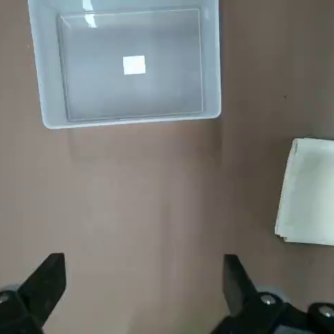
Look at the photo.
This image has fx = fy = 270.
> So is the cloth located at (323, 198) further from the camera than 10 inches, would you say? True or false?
true
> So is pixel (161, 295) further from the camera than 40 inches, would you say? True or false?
false
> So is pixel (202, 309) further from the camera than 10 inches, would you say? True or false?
true
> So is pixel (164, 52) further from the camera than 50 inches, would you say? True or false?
false
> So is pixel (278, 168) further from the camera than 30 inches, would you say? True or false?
false
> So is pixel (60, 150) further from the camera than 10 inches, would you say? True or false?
true
